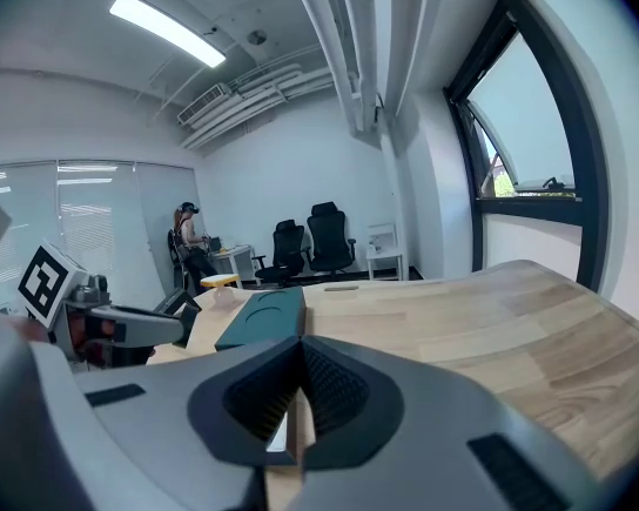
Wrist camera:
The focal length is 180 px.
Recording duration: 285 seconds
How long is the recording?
The recording is 285 seconds long.

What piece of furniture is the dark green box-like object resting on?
A wooden table

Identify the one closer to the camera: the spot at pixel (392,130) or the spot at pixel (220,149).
The spot at pixel (392,130)

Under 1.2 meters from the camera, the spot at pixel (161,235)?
No

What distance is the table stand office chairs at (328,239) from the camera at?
2.44 meters

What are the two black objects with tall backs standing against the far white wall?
They are office chairs.

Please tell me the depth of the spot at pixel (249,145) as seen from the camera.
2.50 meters

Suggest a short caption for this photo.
Gripper reaching over a wooden table in a white room

